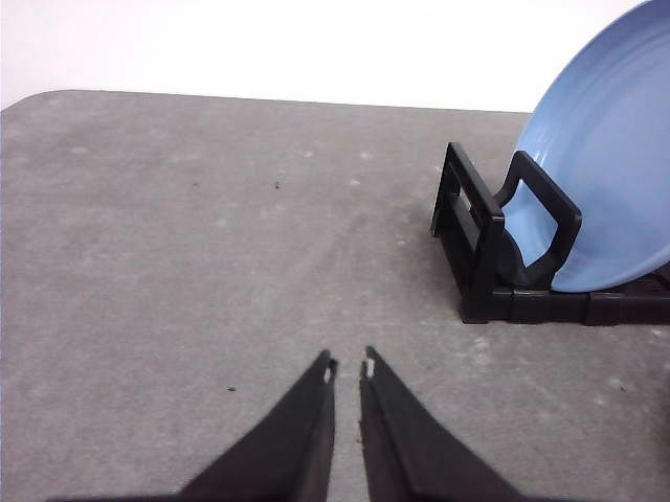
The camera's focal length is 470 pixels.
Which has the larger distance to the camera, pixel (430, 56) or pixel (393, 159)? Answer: pixel (430, 56)
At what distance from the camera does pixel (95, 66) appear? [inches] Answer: 26.4
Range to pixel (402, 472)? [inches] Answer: 2.9
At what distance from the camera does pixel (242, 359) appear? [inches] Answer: 10.7
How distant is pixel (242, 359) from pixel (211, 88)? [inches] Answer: 21.0
